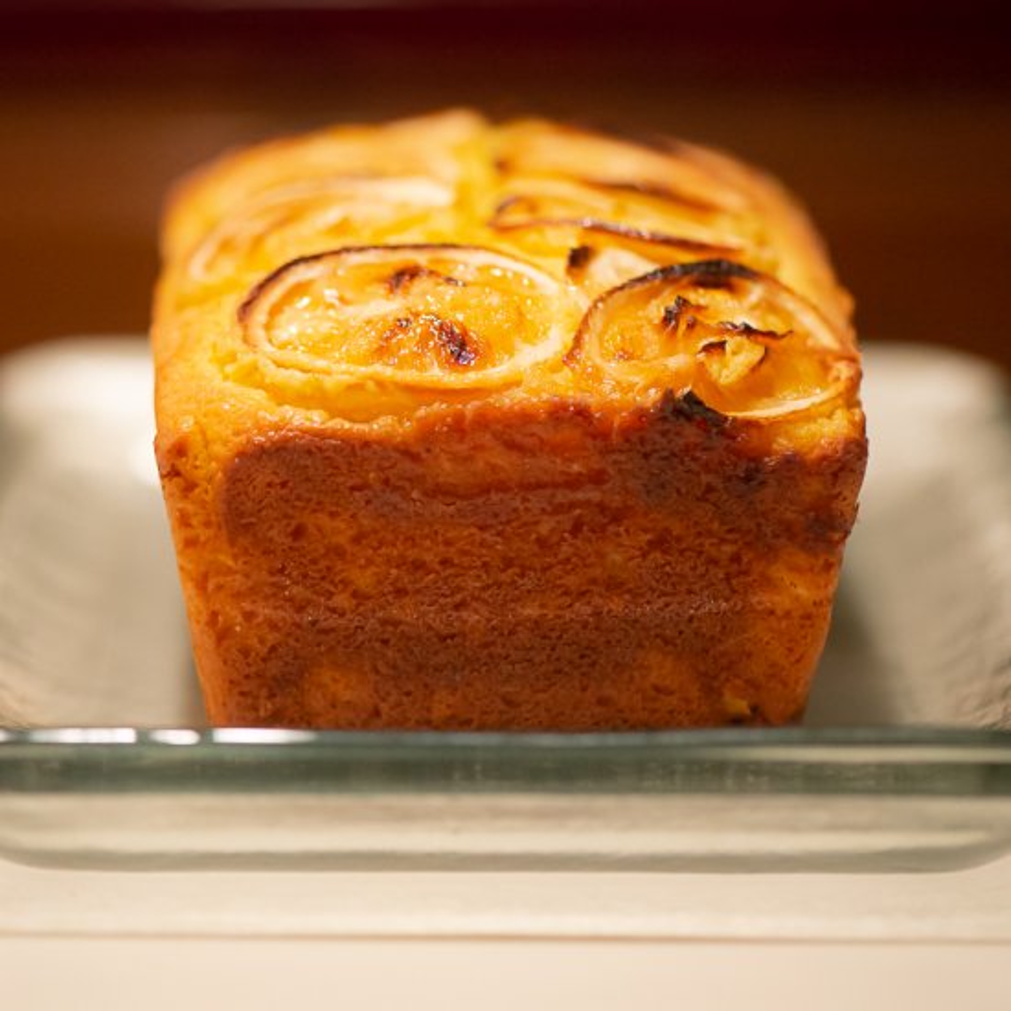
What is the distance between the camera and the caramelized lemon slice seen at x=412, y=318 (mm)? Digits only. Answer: 326
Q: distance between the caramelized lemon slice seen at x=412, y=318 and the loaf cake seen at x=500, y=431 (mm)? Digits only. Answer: 24
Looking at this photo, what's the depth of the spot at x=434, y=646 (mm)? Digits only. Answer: 335
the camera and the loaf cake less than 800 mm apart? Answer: Yes.
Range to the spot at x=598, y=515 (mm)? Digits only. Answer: 323
